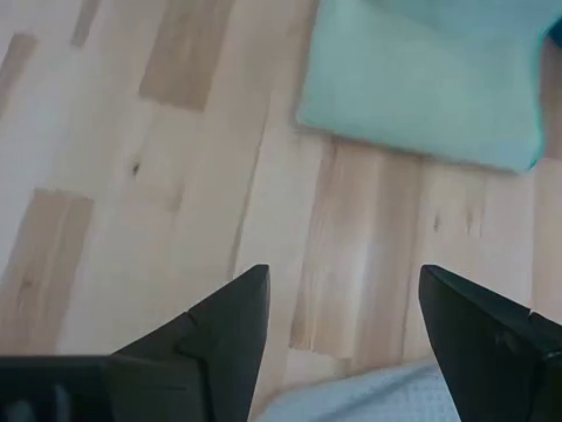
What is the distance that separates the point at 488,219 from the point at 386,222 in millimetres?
82

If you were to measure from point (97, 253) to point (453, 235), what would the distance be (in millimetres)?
243

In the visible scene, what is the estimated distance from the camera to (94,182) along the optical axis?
0.837 ft

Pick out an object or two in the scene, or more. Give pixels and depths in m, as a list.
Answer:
- green towel (437, 82): 0.295 m

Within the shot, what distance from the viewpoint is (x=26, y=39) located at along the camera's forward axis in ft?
0.888

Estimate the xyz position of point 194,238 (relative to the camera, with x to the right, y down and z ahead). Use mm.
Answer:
(-56, 18, 253)

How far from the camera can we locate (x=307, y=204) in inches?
10.44

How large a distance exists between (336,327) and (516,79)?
0.255 metres

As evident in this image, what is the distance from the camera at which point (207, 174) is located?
263 mm

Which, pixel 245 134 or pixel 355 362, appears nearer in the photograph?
pixel 355 362

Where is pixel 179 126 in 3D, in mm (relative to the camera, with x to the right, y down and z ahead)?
(-69, -59, 268)

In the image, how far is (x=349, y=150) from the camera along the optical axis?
27.6 centimetres

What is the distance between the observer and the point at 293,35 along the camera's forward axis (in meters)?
0.292

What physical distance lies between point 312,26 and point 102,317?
254 millimetres

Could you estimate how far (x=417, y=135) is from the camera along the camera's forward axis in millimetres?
282

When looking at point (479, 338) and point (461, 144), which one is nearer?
point (479, 338)

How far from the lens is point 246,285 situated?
90 mm

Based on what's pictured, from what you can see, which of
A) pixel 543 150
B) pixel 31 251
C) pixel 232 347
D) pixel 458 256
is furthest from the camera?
pixel 543 150
